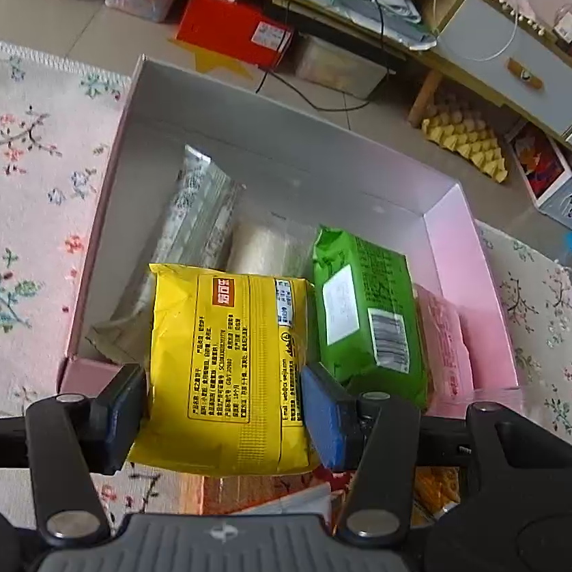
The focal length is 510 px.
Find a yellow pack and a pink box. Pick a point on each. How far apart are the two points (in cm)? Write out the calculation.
Yellow pack: pixel (227, 346), depth ≈ 14.6 cm
Pink box: pixel (303, 167), depth ≈ 34.1 cm
Offset in the image plane ≈ 10.2 cm
Depth offset = 34.1 - 14.6 = 19.5 cm
Total distance = √(offset in the image plane² + depth offset²) = √(10.2² + 19.5²) = 22.0 cm
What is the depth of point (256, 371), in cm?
14.3
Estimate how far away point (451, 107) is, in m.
1.192
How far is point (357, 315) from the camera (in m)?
0.235
